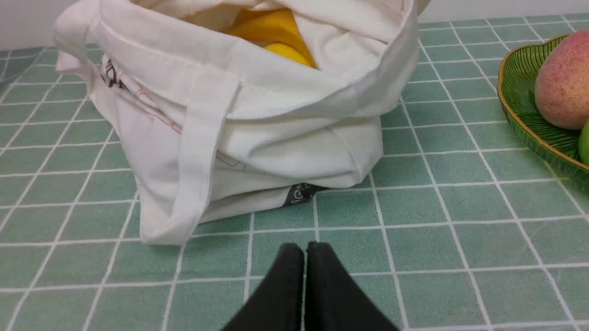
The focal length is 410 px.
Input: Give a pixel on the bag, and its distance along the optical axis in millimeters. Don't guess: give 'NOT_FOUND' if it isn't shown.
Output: 239,115, 242 millimetres
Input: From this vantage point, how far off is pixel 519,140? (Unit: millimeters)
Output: Its depth is about 366 millimetres.
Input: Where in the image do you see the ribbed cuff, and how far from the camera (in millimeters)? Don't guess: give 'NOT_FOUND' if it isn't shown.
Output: NOT_FOUND
